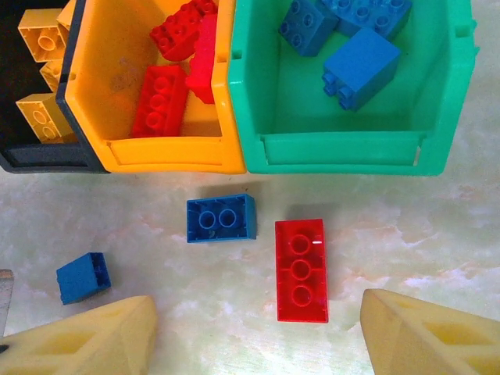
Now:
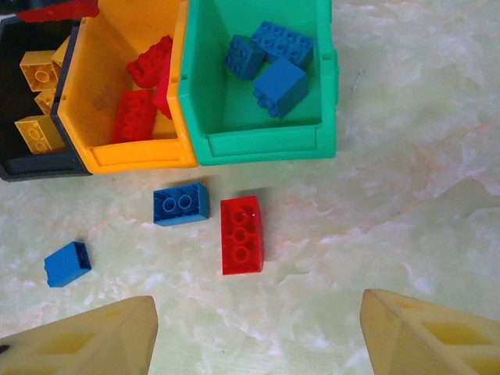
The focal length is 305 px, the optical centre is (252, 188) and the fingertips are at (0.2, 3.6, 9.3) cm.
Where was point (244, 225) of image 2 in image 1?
[306, 256]
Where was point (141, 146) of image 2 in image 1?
[173, 143]
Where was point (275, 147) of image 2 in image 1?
[356, 157]
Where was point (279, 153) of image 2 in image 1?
[359, 166]
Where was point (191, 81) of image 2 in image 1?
[246, 62]
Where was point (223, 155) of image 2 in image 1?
[283, 163]
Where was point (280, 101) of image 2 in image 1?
[361, 90]
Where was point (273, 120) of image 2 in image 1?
[345, 114]
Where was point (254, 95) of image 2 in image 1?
[323, 79]
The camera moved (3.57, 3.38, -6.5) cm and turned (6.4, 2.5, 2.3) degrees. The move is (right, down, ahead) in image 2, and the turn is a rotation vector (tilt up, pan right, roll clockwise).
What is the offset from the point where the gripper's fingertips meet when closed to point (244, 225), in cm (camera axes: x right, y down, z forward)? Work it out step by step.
Match in image 1: (306, 256)
Lens distortion: small
With the camera's turn undone = (306, 256) rotated by (-6.4, -2.5, -2.3) degrees = (297, 290)
Parallax in y = 290 - 225 = 65 px
Pixels from centre = 290 - 188 = 102 px
Depth = (focal length * move down - pixels from centre * move ahead) / parallax = (305 * 3.38 - 102 * (-6.5)) / 65 = (1030.9 - (-663)) / 65 = 1693.9 / 65 = 26.1 cm
Right of the camera = (x - centre x) * depth / focal length = (244 - 252) * 26.1 / 305 = -0.7 cm
Down from the camera = (y - centre y) * depth / focal length = (225 - 188) * 26.1 / 305 = 3.2 cm
From the fingertips = (right, down, depth) - fingertips = (-0.7, 3.2, 26.1) - (0.2, 3.6, 9.3) = (-0.9, -0.4, 16.8) cm
Between the fingers? no
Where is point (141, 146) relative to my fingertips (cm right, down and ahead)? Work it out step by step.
Match in image 1: (173, 143)
Lens distortion: small
With the camera's turn undone = (173, 143) rotated by (-6.4, -2.5, -2.3) degrees = (158, 181)
Parallax in y = 181 - 146 = 35 px
Pixels from centre = 181 - 188 = -7 px
Depth = (focal length * move down - pixels from centre * move ahead) / parallax = (305 * 3.38 - (-7) * (-6.5)) / 35 = (1030.9 - 45.5) / 35 = 985.4 / 35 = 28.2 cm
Right of the camera = (x - centre x) * depth / focal length = (141 - 252) * 28.2 / 305 = -10.3 cm
Down from the camera = (y - centre y) * depth / focal length = (146 - 188) * 28.2 / 305 = -3.9 cm
From the fingertips = (right, down, depth) - fingertips = (-10.3, -3.9, 28.2) - (0.2, 3.6, 9.3) = (-10.5, -7.5, 18.9) cm
Between the fingers? no
